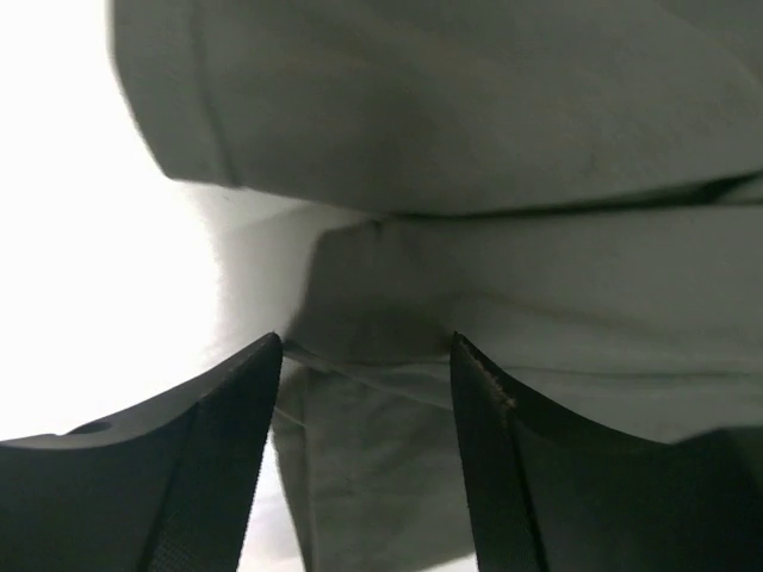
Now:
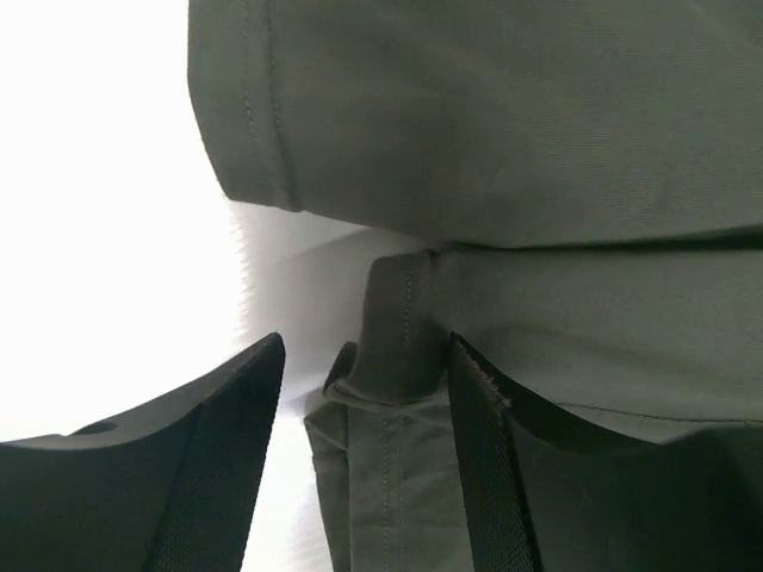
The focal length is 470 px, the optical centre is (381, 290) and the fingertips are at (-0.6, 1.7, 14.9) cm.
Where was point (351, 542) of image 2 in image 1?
[313, 517]
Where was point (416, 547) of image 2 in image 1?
[378, 517]
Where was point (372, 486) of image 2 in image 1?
[332, 460]
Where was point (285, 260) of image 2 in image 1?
[225, 233]
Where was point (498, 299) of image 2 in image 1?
[445, 267]
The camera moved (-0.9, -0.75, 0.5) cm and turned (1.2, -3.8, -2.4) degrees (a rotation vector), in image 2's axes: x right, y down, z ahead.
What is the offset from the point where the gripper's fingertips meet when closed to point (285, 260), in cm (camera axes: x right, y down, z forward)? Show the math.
Match in image 1: (225, 233)
Lens distortion: small
With the camera's turn undone = (225, 233) rotated by (-1.2, 3.8, 2.4) degrees = (261, 238)
Disparity in x = 261 - 285 = -24 px
Pixels from centre = 261 - 381 = -120 px
Depth = (focal length * move right - pixels from centre * move ahead) / disparity = (470 * (-0.9) - (-120) * 0.5) / (-24) = (-423 - (-60)) / (-24) = -363 / (-24) = 15.1 cm
Right of the camera = (x - centre x) * depth / focal length = (285 - 381) * 15.1 / 470 = -3.1 cm
Down from the camera = (y - centre y) * depth / focal length = (260 - 290) * 15.1 / 470 = -1.0 cm
From the fingertips = (right, down, depth) - fingertips = (-3.1, -1.0, 15.1) - (-0.6, 1.7, 14.9) = (-2.5, -2.7, 0.2) cm
Would the fingertips close on that exact spot? no
